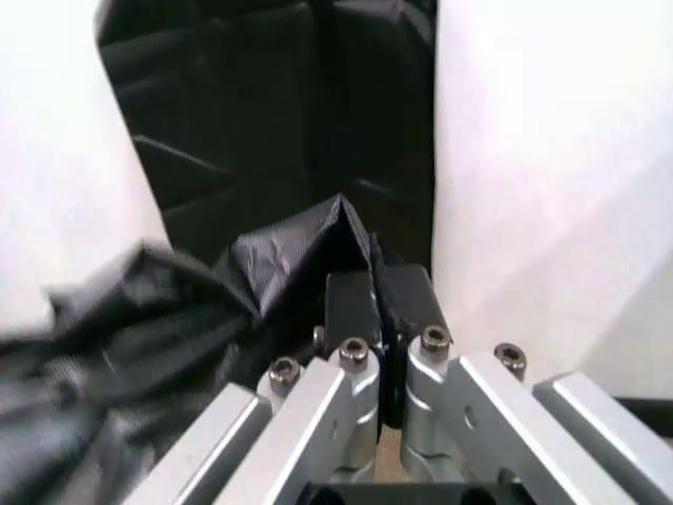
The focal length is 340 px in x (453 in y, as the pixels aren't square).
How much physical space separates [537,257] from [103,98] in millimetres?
505

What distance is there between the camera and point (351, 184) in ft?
1.11

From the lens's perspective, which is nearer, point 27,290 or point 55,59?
point 55,59

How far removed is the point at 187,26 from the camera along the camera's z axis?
295mm

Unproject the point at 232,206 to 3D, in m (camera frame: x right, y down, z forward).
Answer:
(-0.108, -0.040, 0.372)

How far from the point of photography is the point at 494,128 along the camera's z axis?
33.4 cm

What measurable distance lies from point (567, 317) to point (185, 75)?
1.537 feet

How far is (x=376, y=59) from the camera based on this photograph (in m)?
0.27

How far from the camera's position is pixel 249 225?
384mm

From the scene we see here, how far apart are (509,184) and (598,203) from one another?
0.304ft

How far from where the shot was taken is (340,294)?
11.0 cm

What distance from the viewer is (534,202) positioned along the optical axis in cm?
36.0

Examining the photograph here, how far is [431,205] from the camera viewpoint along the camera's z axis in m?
0.31

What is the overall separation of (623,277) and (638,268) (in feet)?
0.05

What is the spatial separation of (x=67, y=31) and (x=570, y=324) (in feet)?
2.03

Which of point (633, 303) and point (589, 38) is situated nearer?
point (589, 38)

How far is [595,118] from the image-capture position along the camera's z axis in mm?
318

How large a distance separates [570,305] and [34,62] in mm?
644

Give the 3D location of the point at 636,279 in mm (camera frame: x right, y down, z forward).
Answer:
(342, 20, 380)

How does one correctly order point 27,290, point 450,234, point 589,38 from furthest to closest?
point 27,290 → point 450,234 → point 589,38

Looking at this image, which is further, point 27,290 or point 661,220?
point 27,290

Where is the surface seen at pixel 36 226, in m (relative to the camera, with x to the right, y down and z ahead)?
(-0.407, -0.030, 0.466)

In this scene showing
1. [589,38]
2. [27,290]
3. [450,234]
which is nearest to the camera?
[589,38]
